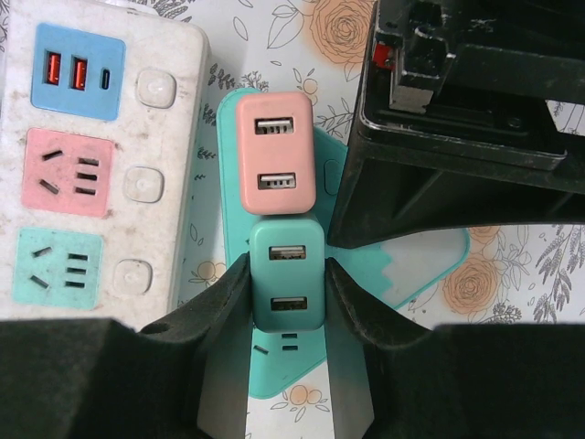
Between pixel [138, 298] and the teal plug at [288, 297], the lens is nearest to the teal plug at [288, 297].
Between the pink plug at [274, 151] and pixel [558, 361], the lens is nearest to pixel [558, 361].
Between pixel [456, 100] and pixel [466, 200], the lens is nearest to pixel [456, 100].
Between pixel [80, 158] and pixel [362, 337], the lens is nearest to pixel [362, 337].
